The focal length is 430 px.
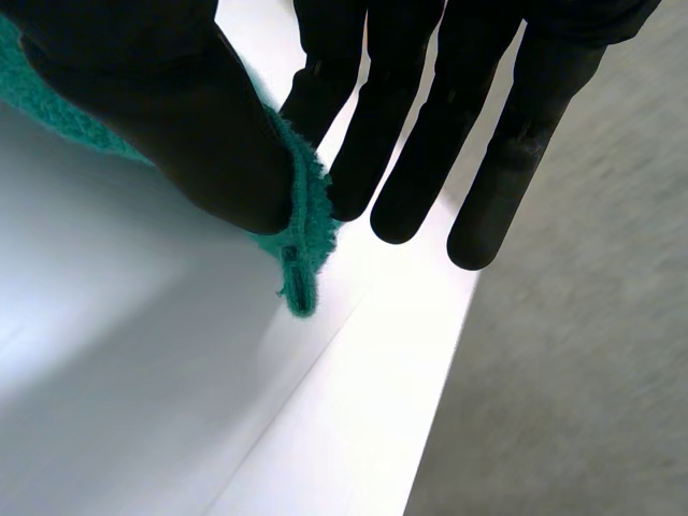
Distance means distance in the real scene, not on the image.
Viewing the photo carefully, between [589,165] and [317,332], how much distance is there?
489 mm

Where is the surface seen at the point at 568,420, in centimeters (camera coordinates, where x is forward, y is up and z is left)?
(81.0, -32.1, -44.0)

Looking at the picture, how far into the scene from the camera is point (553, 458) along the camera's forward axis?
86.3 cm

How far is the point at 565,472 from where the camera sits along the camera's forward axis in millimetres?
862

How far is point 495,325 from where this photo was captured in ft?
2.613

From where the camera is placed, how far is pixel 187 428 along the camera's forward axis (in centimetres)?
25.1

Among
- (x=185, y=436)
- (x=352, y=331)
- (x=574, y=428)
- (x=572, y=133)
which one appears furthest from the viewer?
(x=574, y=428)

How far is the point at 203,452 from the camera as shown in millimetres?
251

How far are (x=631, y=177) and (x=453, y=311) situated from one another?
1.068 ft

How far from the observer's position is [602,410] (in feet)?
2.513

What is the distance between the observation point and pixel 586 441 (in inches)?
31.87

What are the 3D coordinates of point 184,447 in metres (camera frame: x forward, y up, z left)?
(0.246, -0.113, 0.091)

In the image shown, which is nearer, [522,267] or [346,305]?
[346,305]

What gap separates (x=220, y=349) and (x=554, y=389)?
729 mm

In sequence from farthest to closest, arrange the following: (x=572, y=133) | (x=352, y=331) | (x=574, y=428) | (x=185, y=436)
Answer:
(x=574, y=428) → (x=572, y=133) → (x=352, y=331) → (x=185, y=436)

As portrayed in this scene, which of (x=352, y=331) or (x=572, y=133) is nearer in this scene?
(x=352, y=331)

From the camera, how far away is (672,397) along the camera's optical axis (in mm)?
699

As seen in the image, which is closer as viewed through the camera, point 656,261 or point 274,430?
point 274,430

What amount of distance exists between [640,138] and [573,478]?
690 millimetres

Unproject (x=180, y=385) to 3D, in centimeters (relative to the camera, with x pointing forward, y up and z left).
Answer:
(25.9, -8.1, 9.8)

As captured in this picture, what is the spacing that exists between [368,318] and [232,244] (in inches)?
5.80

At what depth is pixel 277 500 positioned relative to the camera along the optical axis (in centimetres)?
26.4

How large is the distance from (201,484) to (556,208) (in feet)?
2.012
